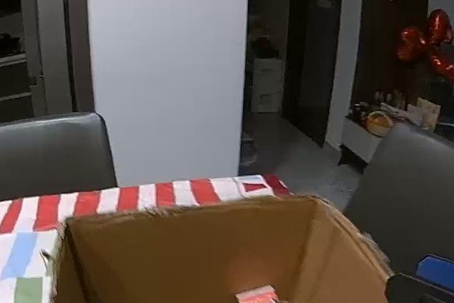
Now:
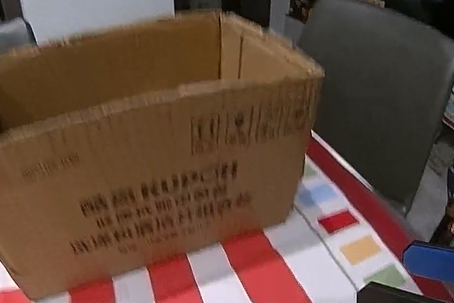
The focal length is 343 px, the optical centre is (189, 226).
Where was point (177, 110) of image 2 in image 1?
out of view
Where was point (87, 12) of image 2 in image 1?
[156, 101]
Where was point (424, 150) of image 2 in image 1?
out of view
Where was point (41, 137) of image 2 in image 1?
out of view
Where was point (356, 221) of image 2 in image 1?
out of view
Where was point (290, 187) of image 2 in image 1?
out of view
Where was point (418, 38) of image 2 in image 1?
out of view
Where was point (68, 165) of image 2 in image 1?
out of view
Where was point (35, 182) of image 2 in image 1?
out of view
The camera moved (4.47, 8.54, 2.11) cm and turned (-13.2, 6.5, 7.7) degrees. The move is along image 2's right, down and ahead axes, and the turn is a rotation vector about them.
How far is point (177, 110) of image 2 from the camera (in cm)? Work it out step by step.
Match in image 1: out of view, so can't triangulate
Depth by eye: about 17.1 cm
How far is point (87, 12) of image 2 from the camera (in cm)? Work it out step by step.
Match in image 1: (156, 101)
Lens distortion: too large to triangulate
Depth by eye: about 108.1 cm
